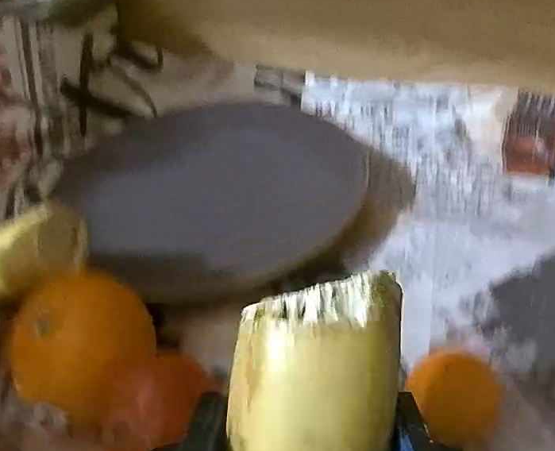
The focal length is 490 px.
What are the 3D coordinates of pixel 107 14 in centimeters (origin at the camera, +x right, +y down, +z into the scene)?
(-14.8, -18.8, 38.6)

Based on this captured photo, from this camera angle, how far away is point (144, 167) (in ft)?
1.063

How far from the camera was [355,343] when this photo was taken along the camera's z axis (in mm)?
96

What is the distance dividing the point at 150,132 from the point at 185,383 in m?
0.238

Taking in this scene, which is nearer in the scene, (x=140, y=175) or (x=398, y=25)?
(x=140, y=175)

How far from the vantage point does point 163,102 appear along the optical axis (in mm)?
391

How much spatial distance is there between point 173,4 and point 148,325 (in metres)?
0.315

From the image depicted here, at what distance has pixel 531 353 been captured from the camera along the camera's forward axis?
7.53 inches

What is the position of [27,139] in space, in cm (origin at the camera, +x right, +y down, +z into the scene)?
(-20.3, -7.5, 36.2)

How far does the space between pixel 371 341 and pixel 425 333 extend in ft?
0.397

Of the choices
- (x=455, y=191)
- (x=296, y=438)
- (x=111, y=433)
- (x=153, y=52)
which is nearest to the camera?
(x=296, y=438)

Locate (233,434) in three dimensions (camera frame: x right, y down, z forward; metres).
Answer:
(-0.010, 0.044, 0.097)

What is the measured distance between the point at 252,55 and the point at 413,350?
29.4 centimetres

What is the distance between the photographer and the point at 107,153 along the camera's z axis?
12.95 inches

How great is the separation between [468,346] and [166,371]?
0.425ft

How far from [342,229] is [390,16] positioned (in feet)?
0.669

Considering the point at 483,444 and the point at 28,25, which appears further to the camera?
the point at 28,25

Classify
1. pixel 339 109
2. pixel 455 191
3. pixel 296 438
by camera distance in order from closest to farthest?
pixel 296 438
pixel 455 191
pixel 339 109

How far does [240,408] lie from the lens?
0.097m

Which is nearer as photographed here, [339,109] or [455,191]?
[455,191]

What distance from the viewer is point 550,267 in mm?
227

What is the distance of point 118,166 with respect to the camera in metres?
0.323

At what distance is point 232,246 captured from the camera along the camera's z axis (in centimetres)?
25.1
